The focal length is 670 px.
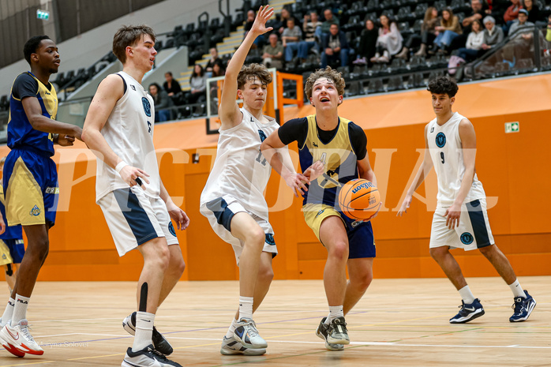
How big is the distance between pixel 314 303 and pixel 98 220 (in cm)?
826

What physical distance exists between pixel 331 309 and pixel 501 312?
2.49 metres

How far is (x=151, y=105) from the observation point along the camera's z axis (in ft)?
13.1

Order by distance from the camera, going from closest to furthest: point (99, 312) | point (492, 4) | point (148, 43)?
point (148, 43), point (99, 312), point (492, 4)

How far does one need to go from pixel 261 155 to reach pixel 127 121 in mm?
1173

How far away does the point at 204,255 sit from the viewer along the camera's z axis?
13539 mm

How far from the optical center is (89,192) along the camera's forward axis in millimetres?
14891

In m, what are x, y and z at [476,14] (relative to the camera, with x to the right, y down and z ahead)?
(3.75, -3.16, 12.59)

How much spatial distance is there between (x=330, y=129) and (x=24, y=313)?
228 centimetres

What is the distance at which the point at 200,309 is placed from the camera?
7531 mm

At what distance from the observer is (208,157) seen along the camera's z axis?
13234 millimetres

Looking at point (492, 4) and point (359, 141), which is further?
point (492, 4)

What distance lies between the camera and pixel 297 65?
1463 cm

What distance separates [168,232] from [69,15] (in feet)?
64.9

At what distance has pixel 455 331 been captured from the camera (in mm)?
4766

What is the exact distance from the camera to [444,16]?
1289 centimetres

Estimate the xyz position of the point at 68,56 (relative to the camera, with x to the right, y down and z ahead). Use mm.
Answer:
(-6755, -4143, 21953)

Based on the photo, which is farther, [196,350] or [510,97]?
[510,97]

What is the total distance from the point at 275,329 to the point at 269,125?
1668 millimetres

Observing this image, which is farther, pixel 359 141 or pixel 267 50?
pixel 267 50

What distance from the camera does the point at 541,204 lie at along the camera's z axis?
10430mm

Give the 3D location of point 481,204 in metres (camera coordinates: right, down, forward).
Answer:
(1.73, 0.17, 5.66)

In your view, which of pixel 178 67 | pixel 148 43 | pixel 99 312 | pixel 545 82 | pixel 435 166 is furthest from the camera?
pixel 178 67
